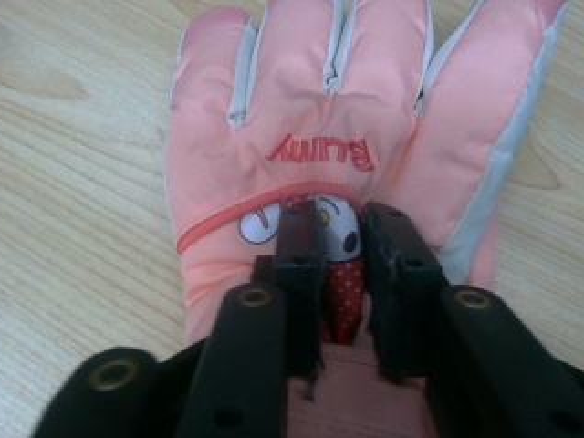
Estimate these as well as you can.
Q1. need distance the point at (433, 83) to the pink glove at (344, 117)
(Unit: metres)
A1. 0.029 m

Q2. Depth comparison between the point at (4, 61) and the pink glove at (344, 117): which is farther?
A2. The point at (4, 61)

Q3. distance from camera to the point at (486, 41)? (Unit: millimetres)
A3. 106 mm

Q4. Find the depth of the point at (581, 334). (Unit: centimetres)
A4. 12.7 cm

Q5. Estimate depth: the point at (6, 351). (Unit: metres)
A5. 0.111 m

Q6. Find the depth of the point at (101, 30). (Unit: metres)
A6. 0.149 m

